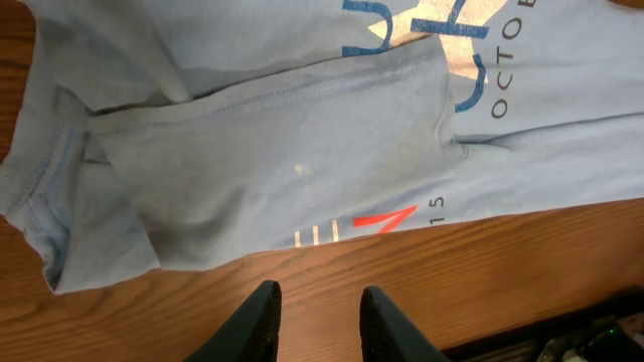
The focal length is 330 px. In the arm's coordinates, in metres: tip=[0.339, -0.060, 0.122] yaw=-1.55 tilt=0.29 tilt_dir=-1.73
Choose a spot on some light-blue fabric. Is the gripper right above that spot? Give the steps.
Light-blue fabric: at (222, 141)
Spot straight below the gripper: (263, 136)
Offset right in the picture ≈ -0.025 m
Offset up in the picture ≈ 0.000 m
Picture right, in the arm's axes = (cos(yaw), sin(yaw)) = (cos(-1.55), sin(-1.55)) = (0.021, -1.000)
Picture up, in the arm's axes = (-sin(yaw), cos(yaw)) = (1.000, 0.021)
Move = offset right * picture right + offset up * picture up = -0.025 * (0.021, -1.000) + 0.000 * (1.000, 0.021) = (-0.001, 0.025) m
Target = tip + move = (0.339, -0.060) + (-0.001, 0.025) = (0.338, -0.035) m
Distance to move = sqrt((-0.001)^2 + 0.025^2) = 0.025 m
Lined up (within 0.02 m)? 0.025 >= 0.02, so no
